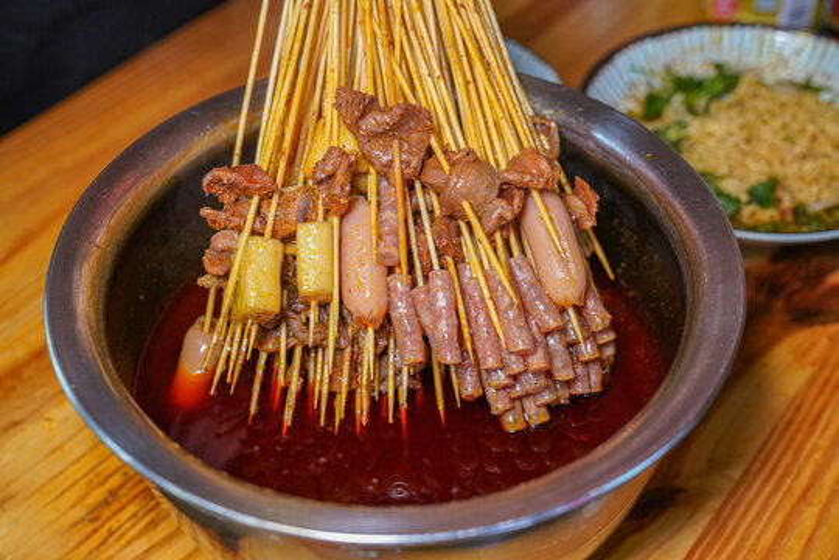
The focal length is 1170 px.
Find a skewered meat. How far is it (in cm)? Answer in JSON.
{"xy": [361, 268], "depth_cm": 50.4}
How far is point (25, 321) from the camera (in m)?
0.630
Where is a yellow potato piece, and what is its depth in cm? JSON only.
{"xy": [258, 280], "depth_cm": 50.2}
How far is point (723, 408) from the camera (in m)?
0.576
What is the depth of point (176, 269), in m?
0.587
